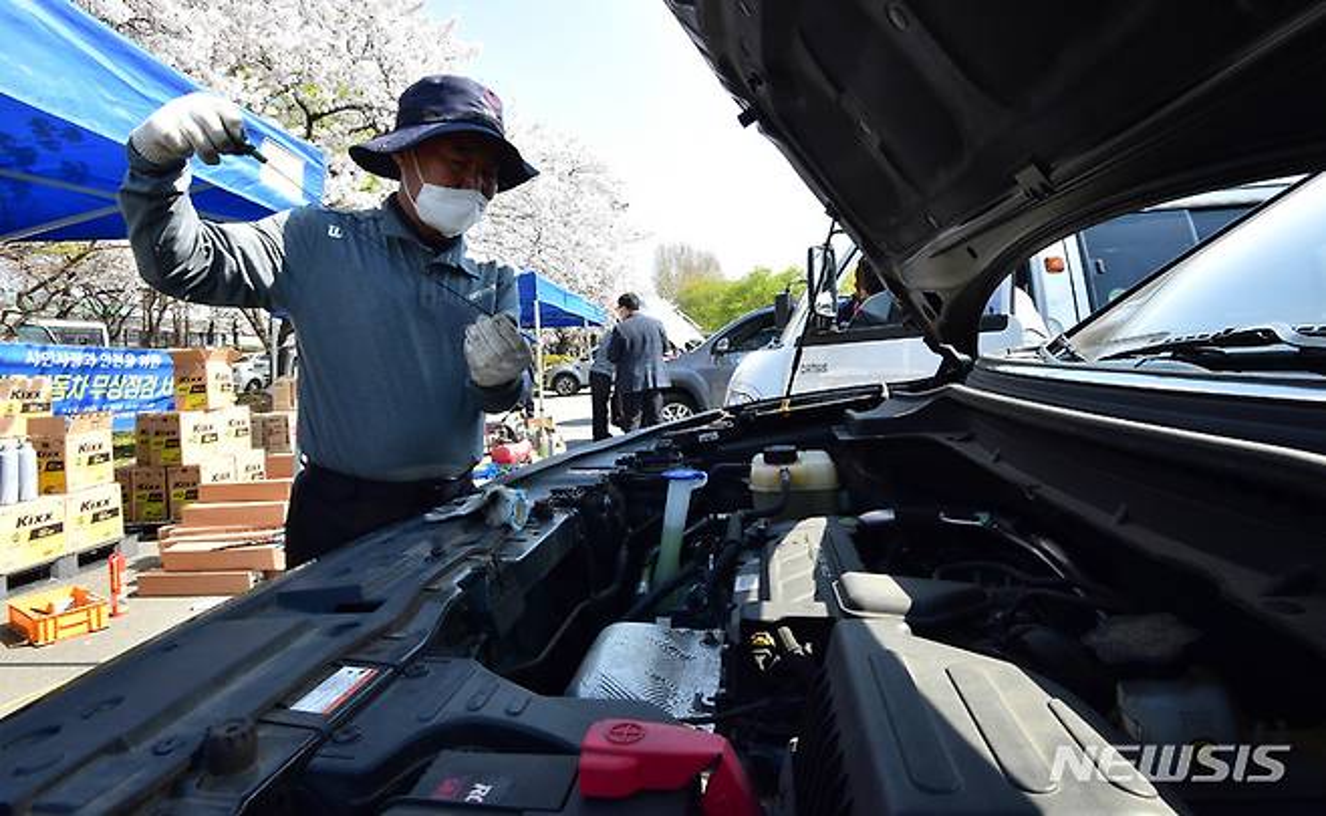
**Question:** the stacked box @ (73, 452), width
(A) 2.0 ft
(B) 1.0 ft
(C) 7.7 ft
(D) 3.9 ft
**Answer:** B

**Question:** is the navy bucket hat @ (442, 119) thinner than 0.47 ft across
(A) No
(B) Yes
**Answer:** A

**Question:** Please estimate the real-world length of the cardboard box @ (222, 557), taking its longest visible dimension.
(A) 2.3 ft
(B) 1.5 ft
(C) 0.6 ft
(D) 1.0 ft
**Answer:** B

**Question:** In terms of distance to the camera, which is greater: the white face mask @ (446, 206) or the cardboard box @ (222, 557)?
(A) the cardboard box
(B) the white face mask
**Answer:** A

